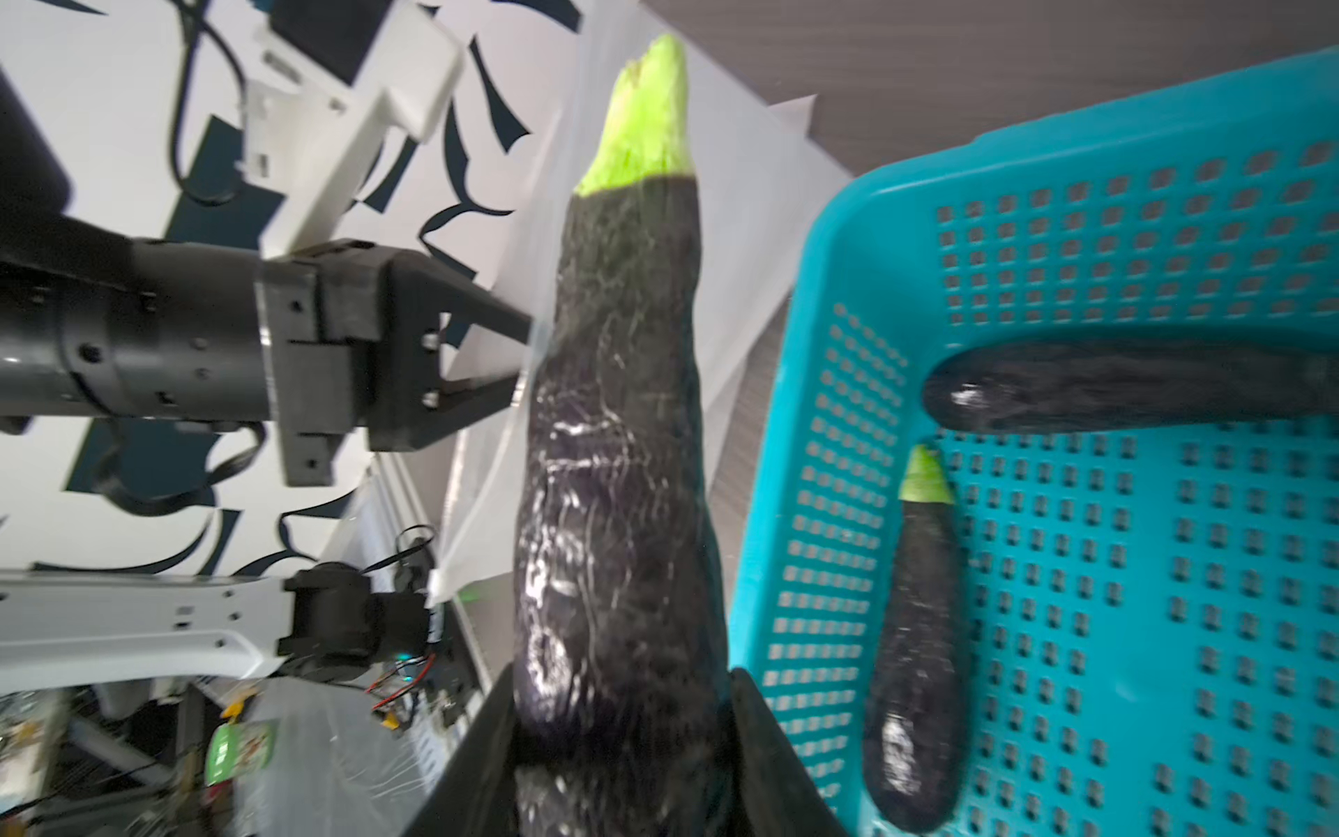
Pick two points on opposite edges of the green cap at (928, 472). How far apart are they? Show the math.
Actual size ≈ 2.8 cm
Edges: (926, 502), (930, 450)
Apparent size = sqrt((930 - 926)^2 + (502 - 450)^2) = 52 px
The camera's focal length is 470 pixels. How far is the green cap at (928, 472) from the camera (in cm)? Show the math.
Distance = focal length * actual size / apparent size = 470 * 2.8 / 52 = 25.3 cm
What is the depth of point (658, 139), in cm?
8.0
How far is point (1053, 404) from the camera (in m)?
0.20
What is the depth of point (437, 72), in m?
0.14
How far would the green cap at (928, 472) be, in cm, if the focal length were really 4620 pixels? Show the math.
Distance = focal length * actual size / apparent size = 4620 * 2.8 / 52 = 248.8 cm
